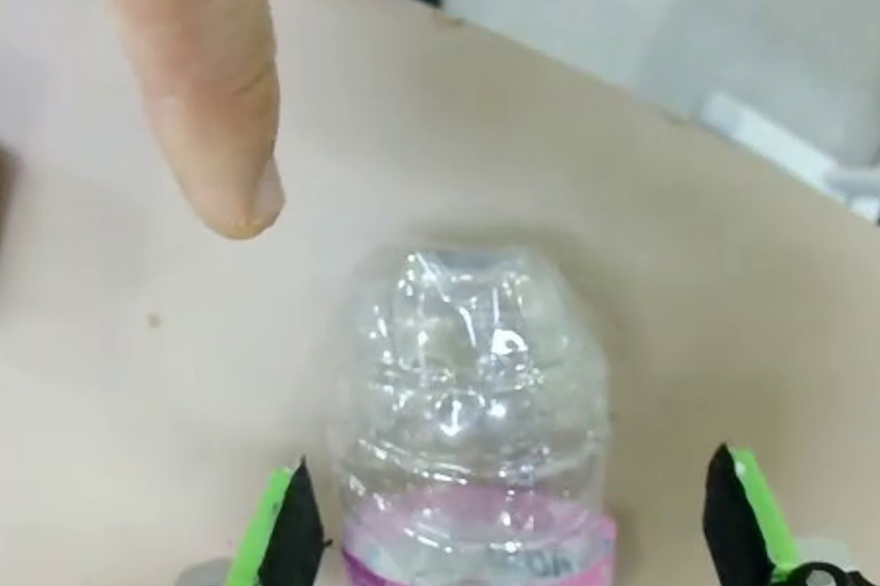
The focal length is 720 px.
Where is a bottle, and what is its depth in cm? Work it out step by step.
Pixel: (472, 402)
Endpoints: (339, 488), (602, 475)
Size in pixels = √((602 - 339)² + (488 - 475)²) = 263 px
True size ≈ 5.3 cm
Depth = focal length · true size / size in pixels = 720 · 5.3 / 263 = 14.5 cm
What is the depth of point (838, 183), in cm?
106.3
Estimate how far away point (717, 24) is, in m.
1.068
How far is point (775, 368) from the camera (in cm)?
16.6
